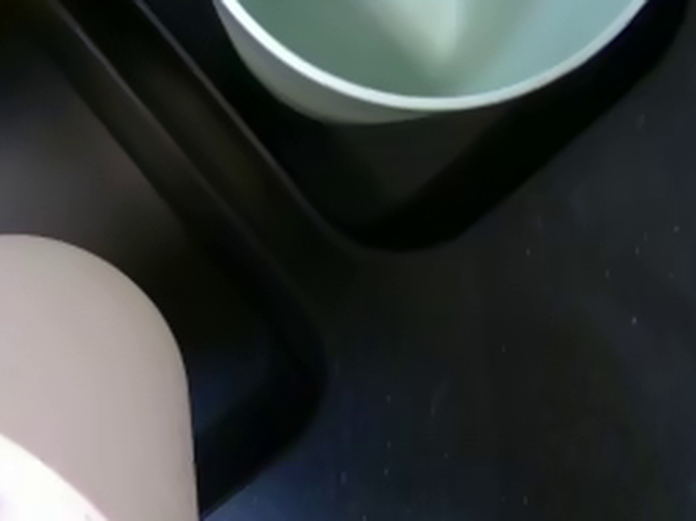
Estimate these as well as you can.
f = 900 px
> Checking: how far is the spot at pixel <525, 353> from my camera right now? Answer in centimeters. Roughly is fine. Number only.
22
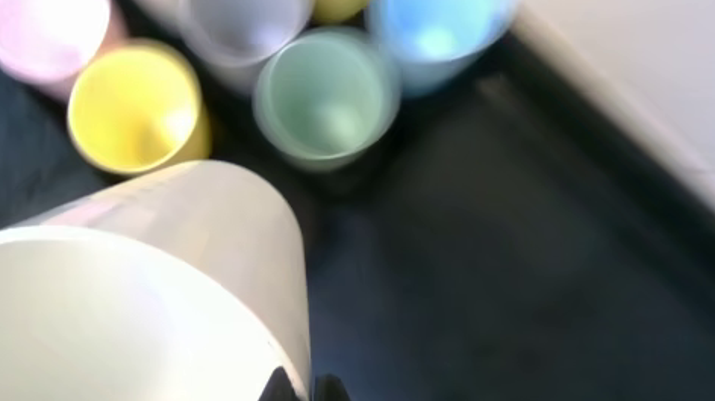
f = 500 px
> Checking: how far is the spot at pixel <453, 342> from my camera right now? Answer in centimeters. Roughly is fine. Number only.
35
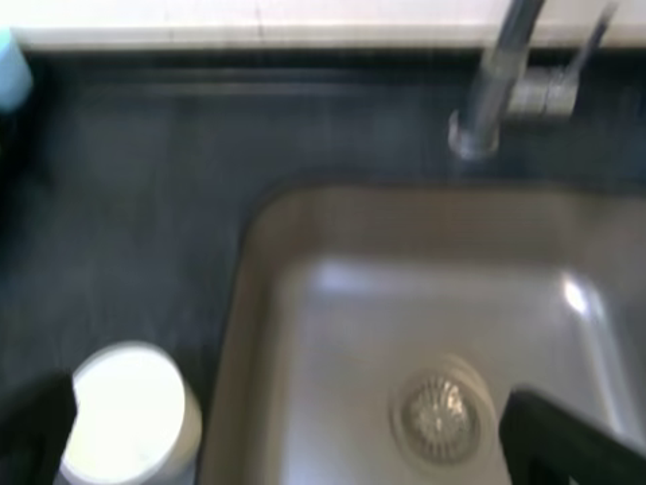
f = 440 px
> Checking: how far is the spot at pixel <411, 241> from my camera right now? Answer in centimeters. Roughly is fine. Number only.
46
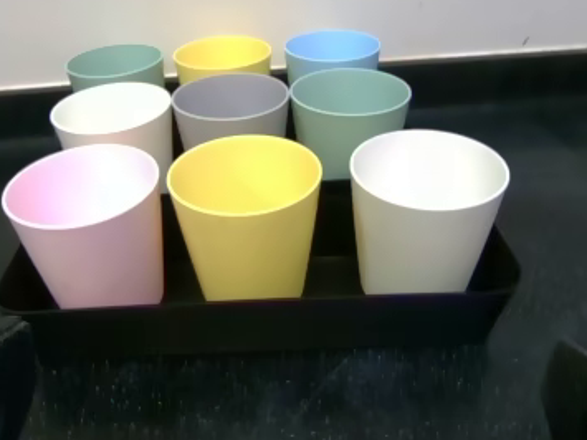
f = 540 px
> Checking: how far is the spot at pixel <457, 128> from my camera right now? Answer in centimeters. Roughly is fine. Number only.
48
